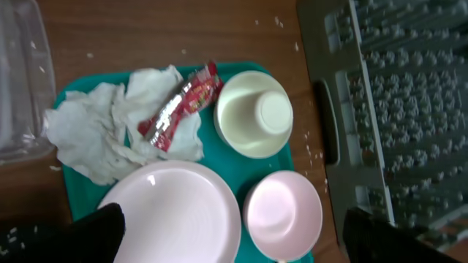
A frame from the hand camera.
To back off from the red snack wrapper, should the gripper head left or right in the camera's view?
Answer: right
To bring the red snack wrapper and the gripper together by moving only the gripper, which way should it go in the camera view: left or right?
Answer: left
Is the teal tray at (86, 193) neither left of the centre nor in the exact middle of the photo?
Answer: no
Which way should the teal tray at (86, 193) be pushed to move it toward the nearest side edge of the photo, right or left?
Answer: left
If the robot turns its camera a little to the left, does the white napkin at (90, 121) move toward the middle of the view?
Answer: yes
